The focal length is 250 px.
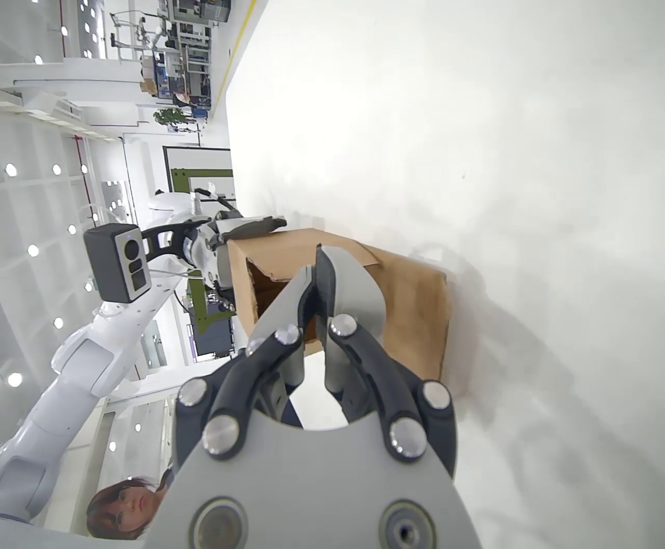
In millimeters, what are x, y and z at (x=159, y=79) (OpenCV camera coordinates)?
(-2956, -3209, 4206)

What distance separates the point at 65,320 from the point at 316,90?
23.524ft

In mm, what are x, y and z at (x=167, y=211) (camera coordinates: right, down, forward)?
(-220, -65, 340)

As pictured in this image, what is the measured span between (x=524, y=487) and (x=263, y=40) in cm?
46.1

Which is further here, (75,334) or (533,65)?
(75,334)

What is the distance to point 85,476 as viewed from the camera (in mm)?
3268

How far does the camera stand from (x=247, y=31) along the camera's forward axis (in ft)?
7.294

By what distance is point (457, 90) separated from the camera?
0.095m

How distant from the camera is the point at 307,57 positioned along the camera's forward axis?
0.668 ft

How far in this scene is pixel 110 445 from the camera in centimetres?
411.2

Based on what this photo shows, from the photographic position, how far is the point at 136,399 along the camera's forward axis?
500.5 cm

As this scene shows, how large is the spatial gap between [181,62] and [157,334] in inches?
213.56

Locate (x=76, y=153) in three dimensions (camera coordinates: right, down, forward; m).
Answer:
(-5.939, -2.511, 5.496)

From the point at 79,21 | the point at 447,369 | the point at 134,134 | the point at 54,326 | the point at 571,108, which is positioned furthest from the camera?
the point at 134,134

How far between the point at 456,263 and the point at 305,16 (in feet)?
0.770

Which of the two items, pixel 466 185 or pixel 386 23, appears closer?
pixel 466 185

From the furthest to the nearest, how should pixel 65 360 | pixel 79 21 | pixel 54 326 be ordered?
pixel 54 326, pixel 79 21, pixel 65 360

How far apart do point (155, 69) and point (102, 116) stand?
2283 mm

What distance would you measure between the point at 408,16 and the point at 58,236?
7450mm

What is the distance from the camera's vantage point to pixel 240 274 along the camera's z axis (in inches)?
7.40

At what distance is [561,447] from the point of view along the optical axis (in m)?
0.077

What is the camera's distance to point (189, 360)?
5.545 m

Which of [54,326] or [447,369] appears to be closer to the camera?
[447,369]
